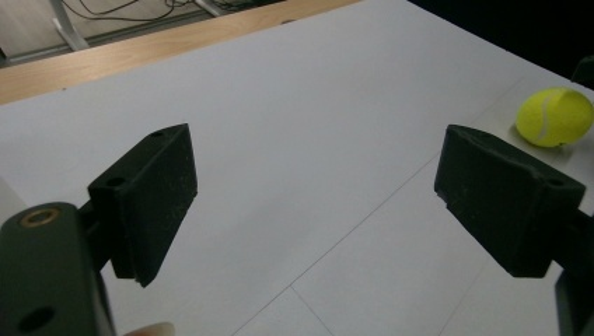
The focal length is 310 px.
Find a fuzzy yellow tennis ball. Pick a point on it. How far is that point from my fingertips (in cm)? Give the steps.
Where the fingertips would meet: at (310, 154), depth ≈ 10.8 cm
Fuzzy yellow tennis ball: at (555, 114), depth ≈ 32.1 cm
Ahead = object depth − fingertip depth = 32.1 − 10.8 = 21.3 cm
Right of the fingertips ≈ 27.1 cm
Down from the fingertips ≈ -5.3 cm
Total distance = √(ahead² + right² + down²) = √(21.3² + 27.1² + (-5.3)²) = 34.9 cm
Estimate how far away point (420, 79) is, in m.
0.424
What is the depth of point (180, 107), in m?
0.314
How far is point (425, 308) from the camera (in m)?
0.218
